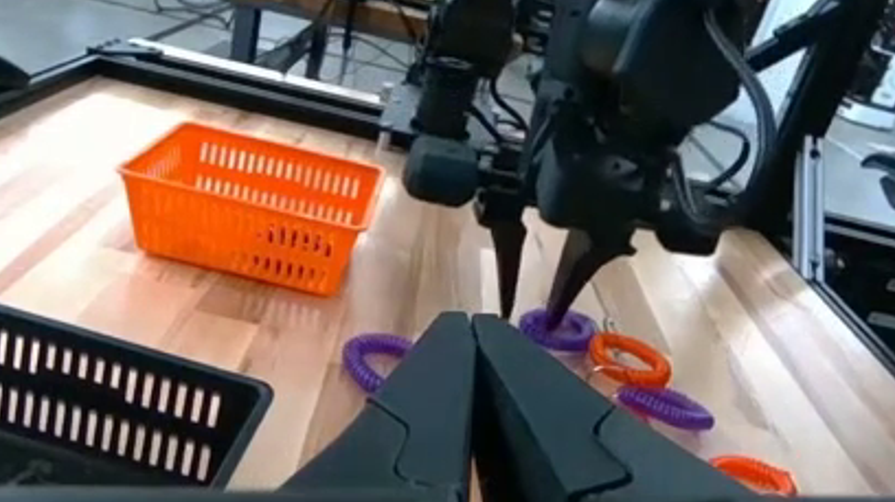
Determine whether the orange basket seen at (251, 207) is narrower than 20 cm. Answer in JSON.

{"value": true}

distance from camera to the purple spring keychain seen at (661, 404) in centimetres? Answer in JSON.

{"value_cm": 39.9}

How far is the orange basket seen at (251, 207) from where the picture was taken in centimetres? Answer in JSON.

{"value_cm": 41.7}

